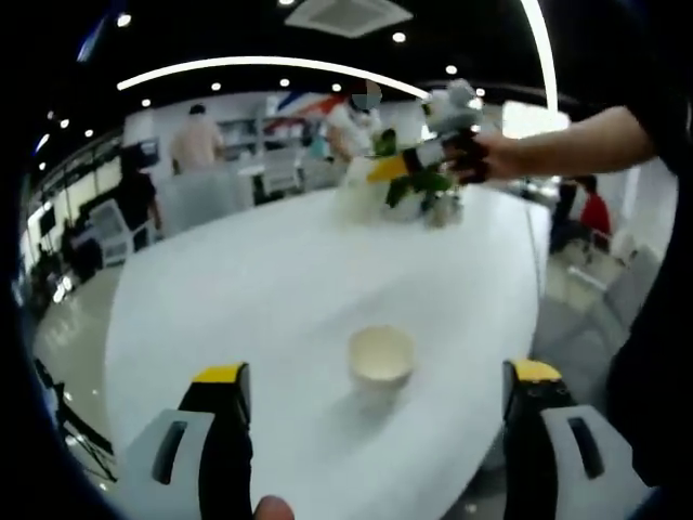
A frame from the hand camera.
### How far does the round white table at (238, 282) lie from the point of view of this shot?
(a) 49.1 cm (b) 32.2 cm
(a) 49.1 cm

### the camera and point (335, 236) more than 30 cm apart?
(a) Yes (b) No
(a) Yes

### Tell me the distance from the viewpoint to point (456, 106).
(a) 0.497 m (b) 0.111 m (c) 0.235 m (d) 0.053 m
(c) 0.235 m

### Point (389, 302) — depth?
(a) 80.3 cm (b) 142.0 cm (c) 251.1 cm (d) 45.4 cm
(d) 45.4 cm

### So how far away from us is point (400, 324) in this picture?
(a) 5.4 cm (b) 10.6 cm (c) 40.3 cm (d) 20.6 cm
(c) 40.3 cm

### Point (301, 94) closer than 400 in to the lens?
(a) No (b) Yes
(b) Yes

